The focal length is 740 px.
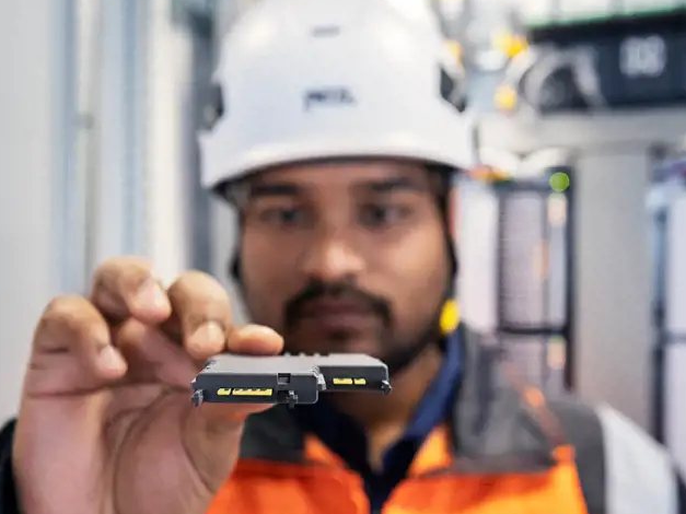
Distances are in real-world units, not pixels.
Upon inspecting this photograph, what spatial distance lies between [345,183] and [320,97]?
8 centimetres

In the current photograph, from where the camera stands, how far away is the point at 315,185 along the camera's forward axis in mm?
704

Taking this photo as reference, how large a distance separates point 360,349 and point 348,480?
12 cm

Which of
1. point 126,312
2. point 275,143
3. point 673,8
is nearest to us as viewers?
point 126,312

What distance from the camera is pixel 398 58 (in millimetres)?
722

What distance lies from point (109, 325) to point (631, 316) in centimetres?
75

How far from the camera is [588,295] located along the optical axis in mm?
1014

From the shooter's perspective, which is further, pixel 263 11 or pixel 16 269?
pixel 263 11

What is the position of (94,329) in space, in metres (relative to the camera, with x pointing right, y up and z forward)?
(-0.15, -0.04, 0.44)

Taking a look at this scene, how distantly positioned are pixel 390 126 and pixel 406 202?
8 centimetres

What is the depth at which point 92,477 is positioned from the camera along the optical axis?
480mm

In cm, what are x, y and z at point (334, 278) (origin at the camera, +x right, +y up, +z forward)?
(-1, -2, 69)

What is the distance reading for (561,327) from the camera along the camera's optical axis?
1.02 metres

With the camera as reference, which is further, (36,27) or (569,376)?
(569,376)

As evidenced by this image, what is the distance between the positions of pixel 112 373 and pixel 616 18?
0.87 metres

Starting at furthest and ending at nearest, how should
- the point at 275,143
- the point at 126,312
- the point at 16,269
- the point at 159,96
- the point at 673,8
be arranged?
the point at 673,8
the point at 159,96
the point at 275,143
the point at 16,269
the point at 126,312

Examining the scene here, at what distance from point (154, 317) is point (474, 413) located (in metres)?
0.40

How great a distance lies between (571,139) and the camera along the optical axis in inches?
40.5

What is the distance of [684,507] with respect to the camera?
0.79 m

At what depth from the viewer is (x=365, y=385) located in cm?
37

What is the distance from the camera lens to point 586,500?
724mm

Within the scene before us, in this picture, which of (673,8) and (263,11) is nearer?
(263,11)

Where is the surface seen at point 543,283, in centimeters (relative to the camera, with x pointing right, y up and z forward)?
(27, -4, 101)
